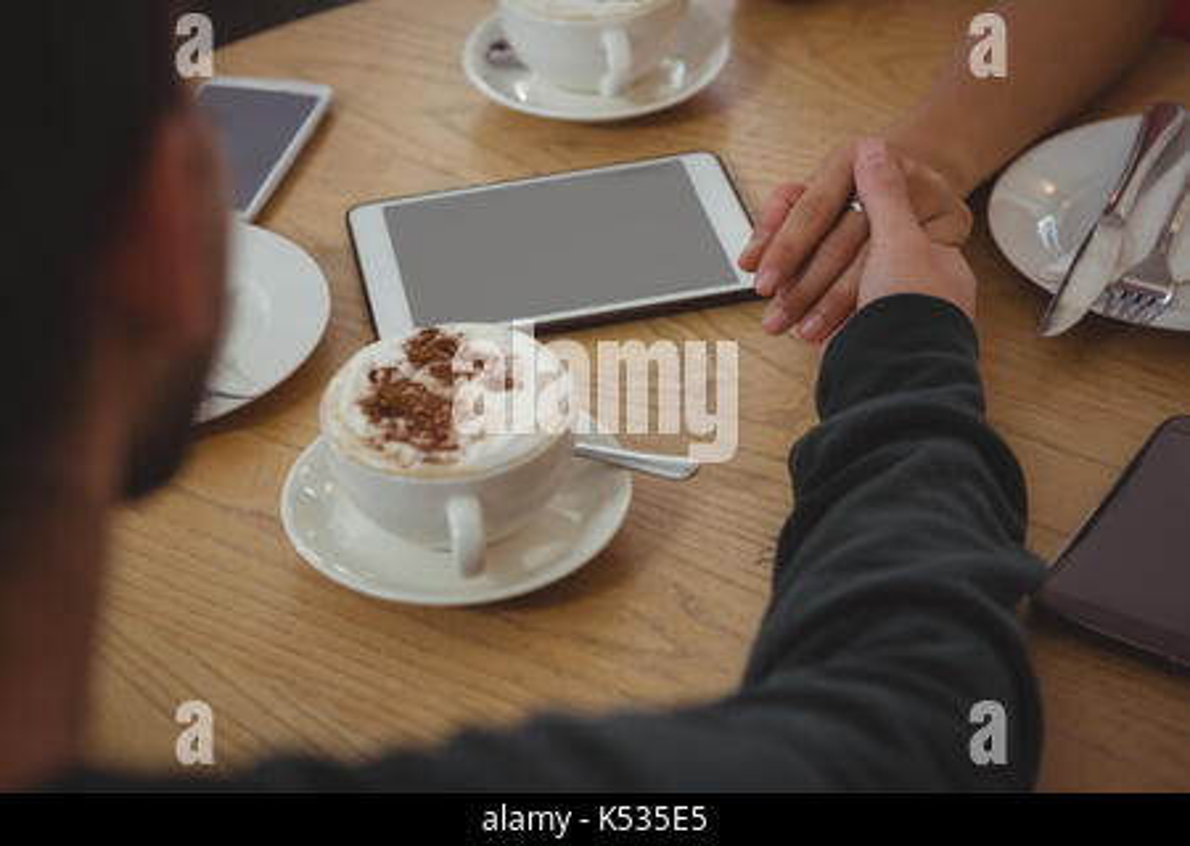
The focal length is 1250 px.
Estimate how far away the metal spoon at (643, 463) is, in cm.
71.7
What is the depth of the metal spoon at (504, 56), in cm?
112.8
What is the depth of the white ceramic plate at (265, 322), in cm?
84.5
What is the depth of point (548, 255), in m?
0.895
